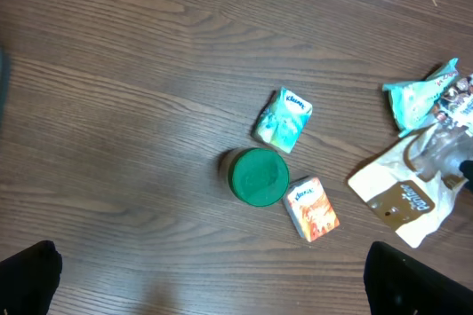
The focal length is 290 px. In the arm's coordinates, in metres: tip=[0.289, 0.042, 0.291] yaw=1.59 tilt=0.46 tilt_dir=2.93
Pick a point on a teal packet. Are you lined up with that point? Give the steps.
Teal packet: pixel (284, 116)
Where the gripper would land: (173, 179)
Offset right in the picture ~ 0.142 m
Offset up in the picture ~ 0.084 m
Picture right, in the arm's axes = (cos(yaw), sin(yaw)) = (cos(1.59), sin(1.59)) = (-0.019, 1.000)
Picture up, in the arm's axes = (-sin(yaw), cos(yaw)) = (-1.000, -0.019)
Move = offset right * picture right + offset up * picture up = 0.142 * (-0.019, 1.000) + 0.084 * (-1.000, -0.019) = (-0.087, 0.140) m
Target = tip + move = (0.289, 0.042) + (-0.087, 0.140) = (0.202, 0.182) m
Length of the move = sqrt((-0.087)**2 + 0.140**2) = 0.165 m
Lined up (within 0.02 m)? 0.165 >= 0.02, so no
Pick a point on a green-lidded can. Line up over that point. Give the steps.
Green-lidded can: pixel (255, 176)
Where the gripper would land: (173, 179)
Offset right in the picture ~ 0.086 m
Offset up in the picture ~ 0.011 m
Picture right, in the arm's axes = (cos(yaw), sin(yaw)) = (cos(1.59), sin(1.59)) = (-0.019, 1.000)
Picture up, in the arm's axes = (-sin(yaw), cos(yaw)) = (-1.000, -0.019)
Move = offset right * picture right + offset up * picture up = 0.086 * (-0.019, 1.000) + 0.011 * (-1.000, -0.019) = (-0.013, 0.086) m
Target = tip + move = (0.289, 0.042) + (-0.013, 0.086) = (0.276, 0.128) m
Length of the move = sqrt((-0.013)**2 + 0.086**2) = 0.087 m
Lined up to begin with (within 0.02 m)? 0.087 >= 0.02, so no
